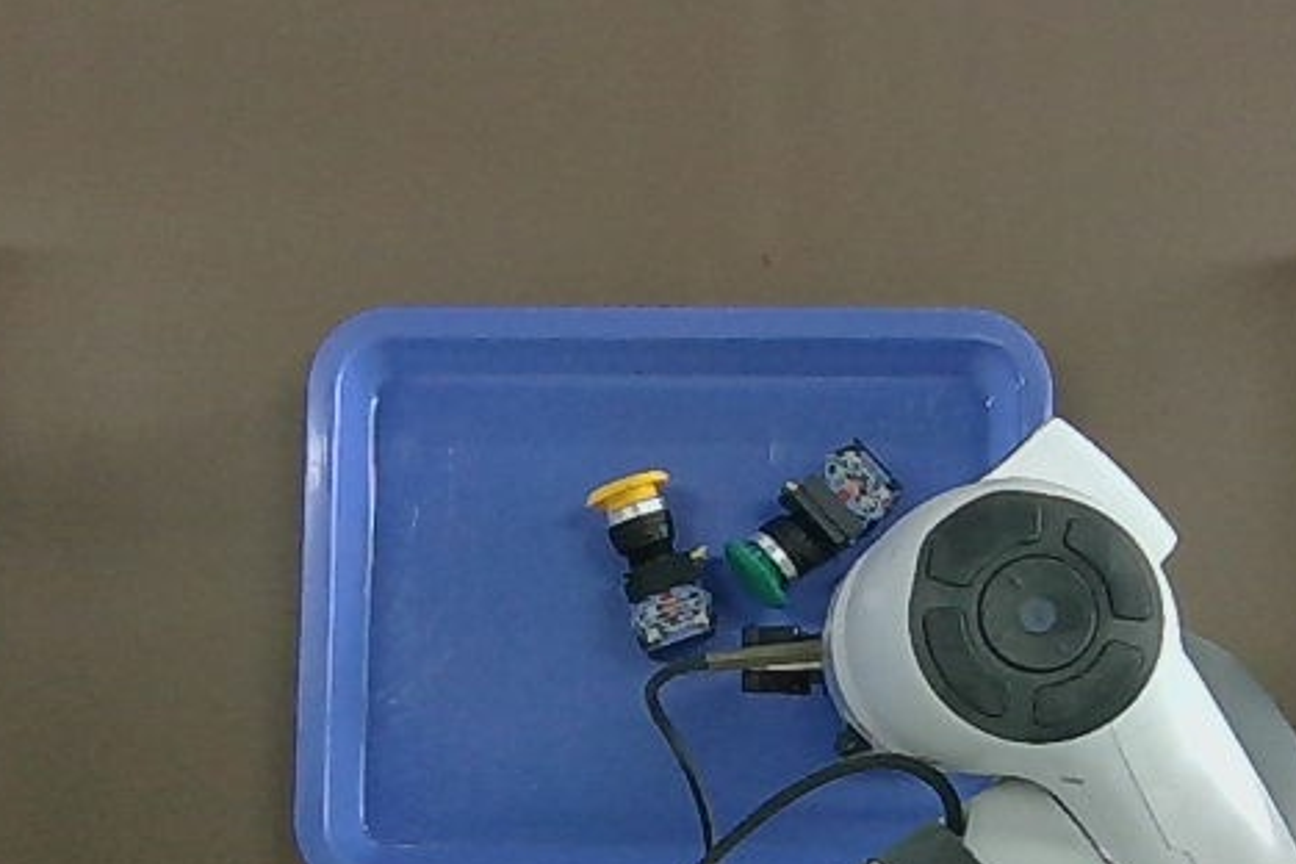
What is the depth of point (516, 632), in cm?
87.8
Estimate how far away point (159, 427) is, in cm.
89.0
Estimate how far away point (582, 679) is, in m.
0.874
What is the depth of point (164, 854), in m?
0.859
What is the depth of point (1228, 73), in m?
0.923
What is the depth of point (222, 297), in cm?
89.7
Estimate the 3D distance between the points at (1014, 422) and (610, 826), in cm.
26.2
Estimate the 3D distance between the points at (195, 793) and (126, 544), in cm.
12.2
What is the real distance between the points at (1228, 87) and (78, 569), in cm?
59.5
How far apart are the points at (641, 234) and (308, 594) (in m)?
0.231
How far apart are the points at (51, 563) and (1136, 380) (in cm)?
51.5
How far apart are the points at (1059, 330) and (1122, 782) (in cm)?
41.6
